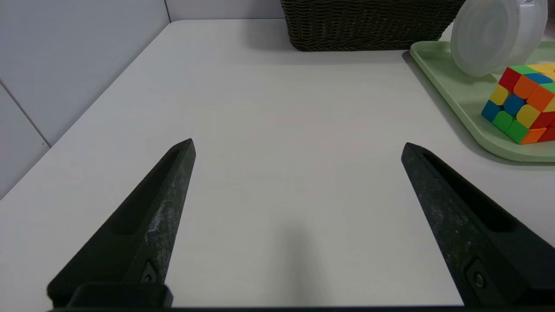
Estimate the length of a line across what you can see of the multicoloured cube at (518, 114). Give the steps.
Real size ≈ 7.4 cm
Endpoints: (518, 66), (518, 143)
Apparent size = 143 - 66 = 77 px
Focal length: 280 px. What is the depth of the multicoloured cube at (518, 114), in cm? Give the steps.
Depth = focal length · real size / apparent size = 280 · 7.4 / 77 = 26.9 cm
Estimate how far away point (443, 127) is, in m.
0.294
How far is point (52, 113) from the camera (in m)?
0.287
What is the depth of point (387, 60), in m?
0.416
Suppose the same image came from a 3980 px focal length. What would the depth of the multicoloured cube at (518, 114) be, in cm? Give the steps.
Depth = focal length · real size / apparent size = 3980 · 7.4 / 77 = 382.5 cm
